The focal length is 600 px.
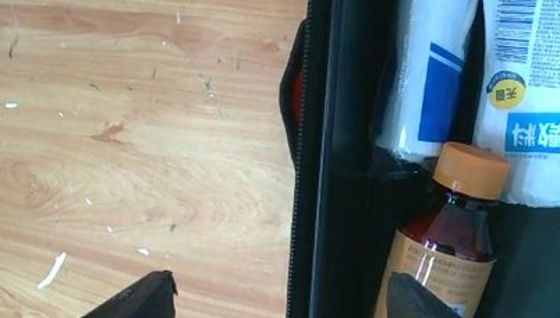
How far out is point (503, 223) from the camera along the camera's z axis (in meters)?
0.272

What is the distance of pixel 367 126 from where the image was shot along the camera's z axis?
0.846ft

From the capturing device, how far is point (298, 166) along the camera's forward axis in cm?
22.2

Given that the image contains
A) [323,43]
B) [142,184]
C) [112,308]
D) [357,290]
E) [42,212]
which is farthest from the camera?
[42,212]

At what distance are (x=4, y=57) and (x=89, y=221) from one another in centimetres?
11.4

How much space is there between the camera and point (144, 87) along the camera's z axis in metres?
0.344

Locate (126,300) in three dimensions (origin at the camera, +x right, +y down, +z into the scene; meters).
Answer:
(-0.031, 0.028, 0.119)

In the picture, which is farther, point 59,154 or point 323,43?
point 59,154

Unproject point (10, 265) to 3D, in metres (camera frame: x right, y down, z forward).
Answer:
(-0.176, 0.070, 0.393)

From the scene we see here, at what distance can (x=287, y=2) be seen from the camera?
0.310 m

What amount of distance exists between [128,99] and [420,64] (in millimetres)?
176

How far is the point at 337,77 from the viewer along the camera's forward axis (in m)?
0.222

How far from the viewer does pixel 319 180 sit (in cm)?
22.3

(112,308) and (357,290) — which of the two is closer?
(112,308)

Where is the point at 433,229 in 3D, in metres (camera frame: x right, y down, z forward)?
(0.063, 0.029, 0.243)

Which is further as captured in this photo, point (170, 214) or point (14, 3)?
point (14, 3)

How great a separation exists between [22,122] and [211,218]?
13.9 cm

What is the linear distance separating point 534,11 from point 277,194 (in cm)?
15.3

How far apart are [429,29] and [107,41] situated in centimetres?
19.1

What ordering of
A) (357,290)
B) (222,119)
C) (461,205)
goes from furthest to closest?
(222,119) → (357,290) → (461,205)

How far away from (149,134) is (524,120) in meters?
0.202

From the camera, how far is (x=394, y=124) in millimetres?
253

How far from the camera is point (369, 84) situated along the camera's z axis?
0.839 feet
